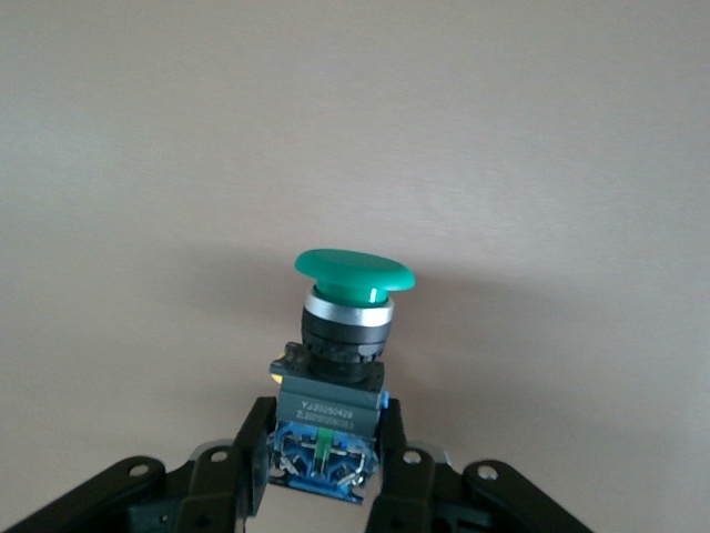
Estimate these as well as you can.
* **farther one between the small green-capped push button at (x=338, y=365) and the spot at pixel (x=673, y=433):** the spot at pixel (x=673, y=433)
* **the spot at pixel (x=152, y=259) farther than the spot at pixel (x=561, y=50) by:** 3.2 centimetres
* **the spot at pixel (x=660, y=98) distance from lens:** 18.6 centimetres
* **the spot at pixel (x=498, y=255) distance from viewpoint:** 19.9 centimetres
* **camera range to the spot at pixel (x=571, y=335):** 19.6 centimetres
